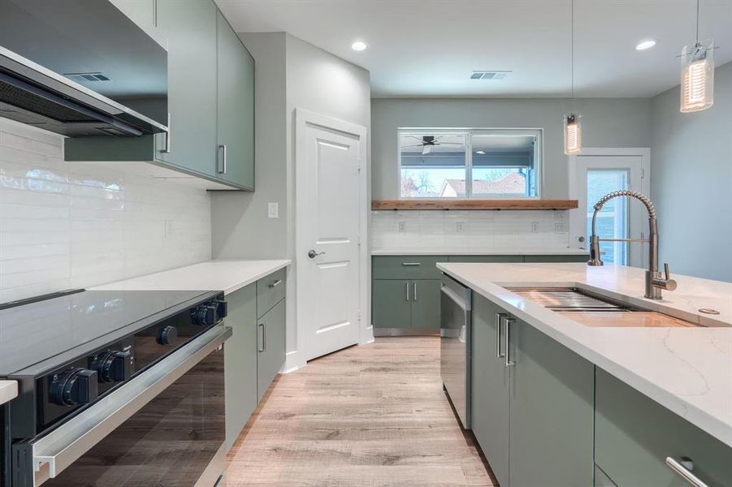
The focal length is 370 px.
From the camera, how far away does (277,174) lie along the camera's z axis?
292 cm

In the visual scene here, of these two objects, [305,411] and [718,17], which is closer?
[305,411]

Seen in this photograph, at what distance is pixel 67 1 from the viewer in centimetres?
100

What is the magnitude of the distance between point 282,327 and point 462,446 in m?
1.45

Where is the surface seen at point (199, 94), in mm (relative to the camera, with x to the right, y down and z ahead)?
(-861, -771, 1926)

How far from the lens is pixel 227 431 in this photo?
5.49ft

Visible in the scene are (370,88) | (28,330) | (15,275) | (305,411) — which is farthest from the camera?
(370,88)

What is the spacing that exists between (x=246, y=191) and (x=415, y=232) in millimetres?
2174

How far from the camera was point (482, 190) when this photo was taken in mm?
4504

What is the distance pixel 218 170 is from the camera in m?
2.20

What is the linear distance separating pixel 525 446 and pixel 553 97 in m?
4.35

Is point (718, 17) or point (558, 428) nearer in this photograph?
point (558, 428)

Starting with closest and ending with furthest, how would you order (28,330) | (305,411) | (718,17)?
(28,330) < (305,411) < (718,17)

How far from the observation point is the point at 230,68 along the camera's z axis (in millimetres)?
2381

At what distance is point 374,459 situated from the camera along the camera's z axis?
1.81m

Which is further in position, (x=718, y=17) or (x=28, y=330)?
(x=718, y=17)

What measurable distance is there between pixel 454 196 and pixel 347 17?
238 cm

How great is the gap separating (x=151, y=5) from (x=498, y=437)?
7.27ft

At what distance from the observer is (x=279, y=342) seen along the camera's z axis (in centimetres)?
264

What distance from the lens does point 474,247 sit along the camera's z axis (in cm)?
432

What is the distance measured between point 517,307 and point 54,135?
5.88 ft

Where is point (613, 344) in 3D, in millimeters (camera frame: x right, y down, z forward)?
(511, 209, 769)

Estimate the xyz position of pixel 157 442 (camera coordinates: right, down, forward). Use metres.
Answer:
(-0.56, 0.53, 1.00)
